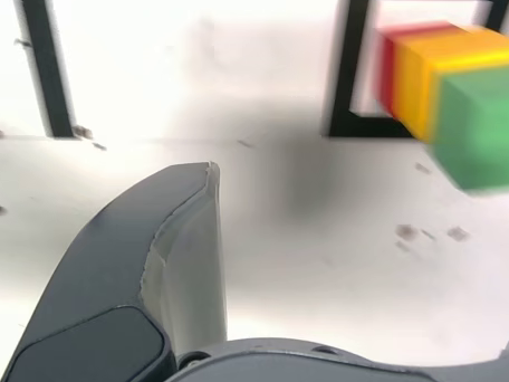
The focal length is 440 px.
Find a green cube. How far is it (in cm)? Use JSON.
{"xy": [502, 125], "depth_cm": 16.0}
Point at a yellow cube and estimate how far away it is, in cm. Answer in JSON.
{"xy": [431, 56], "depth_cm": 19.4}
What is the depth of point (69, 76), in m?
0.28
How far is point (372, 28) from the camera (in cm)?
25.4
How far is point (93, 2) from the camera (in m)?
0.25
